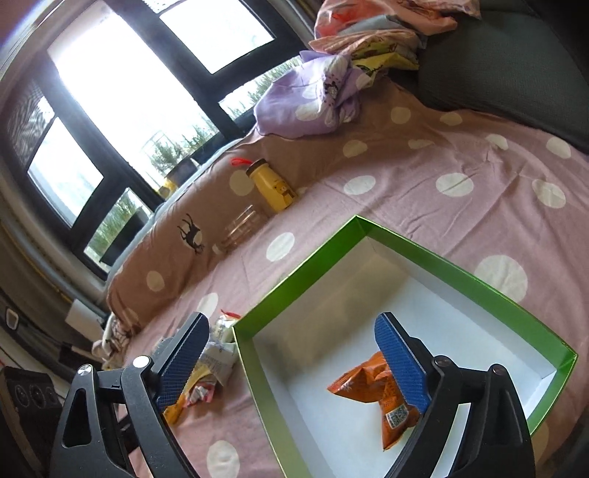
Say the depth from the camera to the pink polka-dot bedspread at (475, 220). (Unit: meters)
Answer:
0.226 m.
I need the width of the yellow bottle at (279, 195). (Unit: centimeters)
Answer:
6.3 cm.
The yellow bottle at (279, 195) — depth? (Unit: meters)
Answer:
0.524 m.
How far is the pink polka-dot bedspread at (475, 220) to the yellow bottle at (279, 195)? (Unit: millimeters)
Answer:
414 mm.
